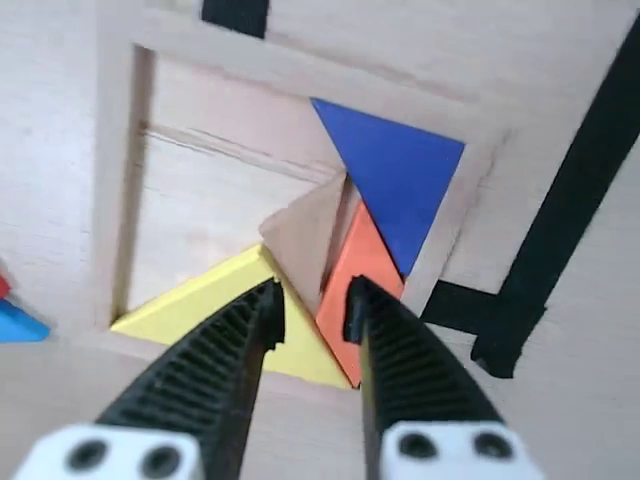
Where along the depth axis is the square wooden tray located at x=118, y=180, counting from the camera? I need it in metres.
0.153 metres from the camera.
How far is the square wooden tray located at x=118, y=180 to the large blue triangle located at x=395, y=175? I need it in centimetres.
Straight line: 9.2 centimetres.
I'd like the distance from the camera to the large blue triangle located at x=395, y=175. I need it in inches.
5.7 inches or so.
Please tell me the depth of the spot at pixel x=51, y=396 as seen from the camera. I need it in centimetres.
Roughly 20.0 centimetres from the viewpoint.
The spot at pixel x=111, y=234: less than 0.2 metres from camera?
Yes
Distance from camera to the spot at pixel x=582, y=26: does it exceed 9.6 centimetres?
Yes
